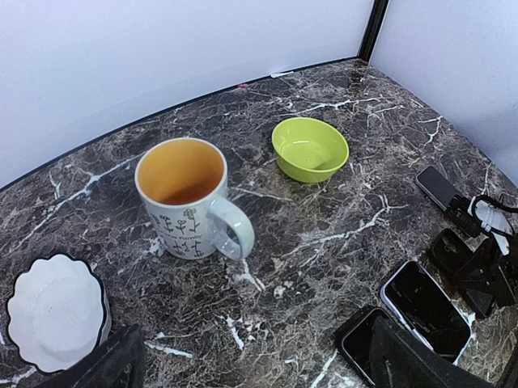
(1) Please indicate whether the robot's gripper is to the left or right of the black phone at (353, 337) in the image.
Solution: left
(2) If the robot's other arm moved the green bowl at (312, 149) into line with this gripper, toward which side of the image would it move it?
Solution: left
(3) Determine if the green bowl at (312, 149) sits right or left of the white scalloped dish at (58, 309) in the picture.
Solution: right
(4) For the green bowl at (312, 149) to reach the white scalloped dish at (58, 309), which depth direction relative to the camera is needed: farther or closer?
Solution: closer
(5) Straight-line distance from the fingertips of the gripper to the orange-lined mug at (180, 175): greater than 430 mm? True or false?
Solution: false
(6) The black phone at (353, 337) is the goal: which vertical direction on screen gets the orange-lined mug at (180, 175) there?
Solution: down
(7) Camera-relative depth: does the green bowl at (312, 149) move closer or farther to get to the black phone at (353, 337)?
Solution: closer
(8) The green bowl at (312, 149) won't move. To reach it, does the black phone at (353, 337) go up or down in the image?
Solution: up
